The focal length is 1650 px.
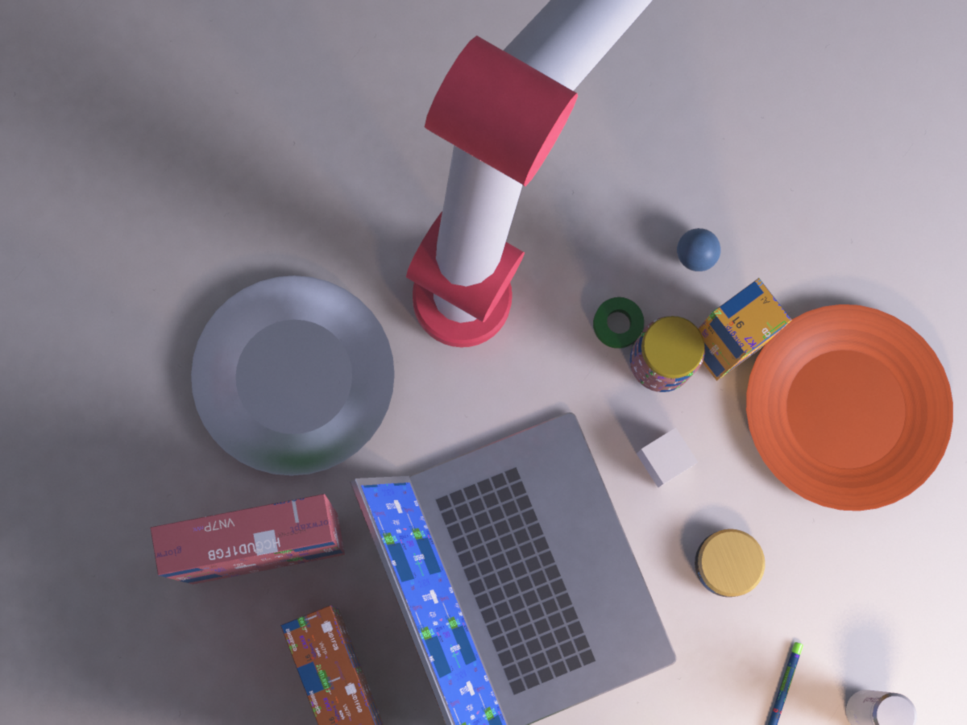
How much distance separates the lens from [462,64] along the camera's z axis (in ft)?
4.807

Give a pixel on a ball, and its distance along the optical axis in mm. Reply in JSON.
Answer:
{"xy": [699, 250], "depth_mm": 2112}

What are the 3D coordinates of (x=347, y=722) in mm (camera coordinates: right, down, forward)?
(-154, 407, 1863)

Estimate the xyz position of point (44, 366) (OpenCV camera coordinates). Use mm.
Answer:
(-564, 5, 2114)

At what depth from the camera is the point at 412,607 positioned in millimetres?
1884

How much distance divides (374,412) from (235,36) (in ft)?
1.781

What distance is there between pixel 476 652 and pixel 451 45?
0.802 metres

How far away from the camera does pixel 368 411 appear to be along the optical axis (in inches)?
82.86

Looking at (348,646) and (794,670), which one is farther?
(794,670)

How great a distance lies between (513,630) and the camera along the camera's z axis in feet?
6.777

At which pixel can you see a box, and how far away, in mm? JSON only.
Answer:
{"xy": [247, 540], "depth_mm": 1812}

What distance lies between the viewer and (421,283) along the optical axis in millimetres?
1938

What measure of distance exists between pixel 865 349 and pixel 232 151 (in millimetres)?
870

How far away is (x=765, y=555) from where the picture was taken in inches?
82.85

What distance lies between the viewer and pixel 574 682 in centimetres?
205.7

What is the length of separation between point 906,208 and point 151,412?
1029 millimetres

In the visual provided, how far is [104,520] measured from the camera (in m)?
2.083
